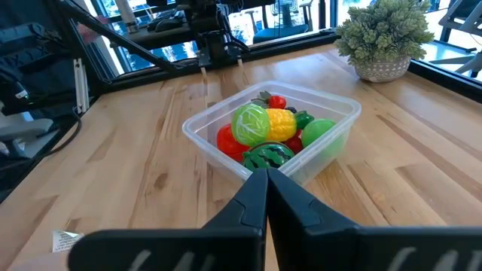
Which of the smooth green fruit @ x=320, y=125 or the produce @ x=268, y=154 is the shorter distance from the camera?
a. the produce
b. the smooth green fruit

a

How wide is the striped green melon ball @ x=250, y=123, for grasping purposes?
a. 4.1 inches
b. 2.7 inches
c. 1.7 inches
d. 1.1 inches

c

How far does the striped green melon ball @ x=250, y=123 lie from the point of view of this shot?
a. 7.5 inches
b. 16.4 inches
c. 11.1 inches
d. 5.1 inches

c

